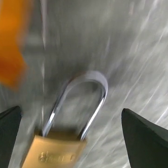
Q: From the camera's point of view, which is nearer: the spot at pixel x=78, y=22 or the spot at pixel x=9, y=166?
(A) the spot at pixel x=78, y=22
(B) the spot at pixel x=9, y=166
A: A
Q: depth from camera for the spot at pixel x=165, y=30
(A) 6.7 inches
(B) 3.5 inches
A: A
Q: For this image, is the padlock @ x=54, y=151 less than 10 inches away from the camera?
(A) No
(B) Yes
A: B
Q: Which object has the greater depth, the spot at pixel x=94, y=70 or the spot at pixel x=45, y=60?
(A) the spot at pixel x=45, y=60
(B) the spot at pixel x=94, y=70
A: B
